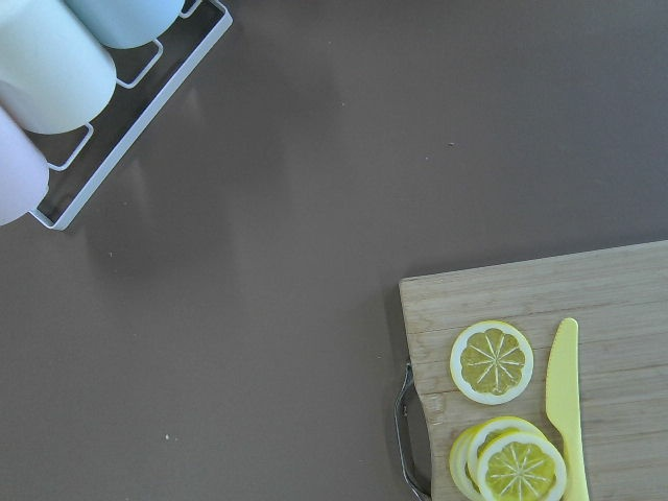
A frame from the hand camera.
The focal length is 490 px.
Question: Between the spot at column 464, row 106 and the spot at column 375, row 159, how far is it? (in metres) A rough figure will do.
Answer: It comes to 0.08m.

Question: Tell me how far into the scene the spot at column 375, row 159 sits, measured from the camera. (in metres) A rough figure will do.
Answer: Estimated at 0.38m.

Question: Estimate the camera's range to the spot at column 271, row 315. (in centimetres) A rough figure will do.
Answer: It's roughly 38cm from the lens.

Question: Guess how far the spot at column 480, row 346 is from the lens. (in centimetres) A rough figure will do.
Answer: Roughly 34cm.

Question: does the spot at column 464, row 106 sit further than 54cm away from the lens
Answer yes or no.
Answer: no

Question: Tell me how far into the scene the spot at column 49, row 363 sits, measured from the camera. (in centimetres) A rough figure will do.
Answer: The spot at column 49, row 363 sits about 39cm away.

